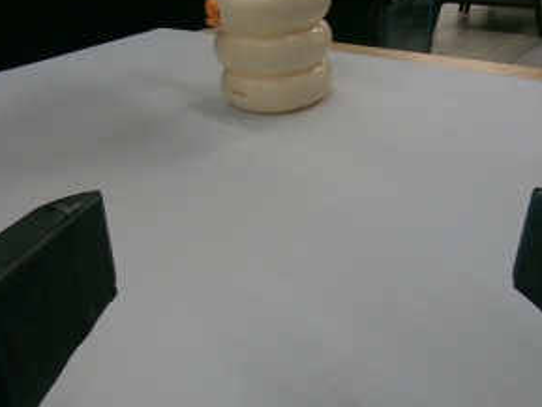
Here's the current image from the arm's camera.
Question: which one closer to camera, the cup near x=278, y=51 or the spot at pixel x=72, y=14?
Answer: Should be the cup near x=278, y=51.

Question: which one closer to camera, the spot at pixel x=252, y=299 or the spot at pixel x=505, y=349?
Answer: Should be the spot at pixel x=505, y=349.

Question: which one closer to camera, the spot at pixel x=490, y=25 or the spot at pixel x=21, y=295?
Answer: Should be the spot at pixel x=21, y=295.

Question: which one closer to camera, the spot at pixel x=451, y=321 or the spot at pixel x=529, y=398?
Answer: Should be the spot at pixel x=529, y=398.

Question: Please give distance of the spot at pixel x=252, y=299 from the cup near x=278, y=51. I need it in centimeters.
Answer: I get 21.3 cm.

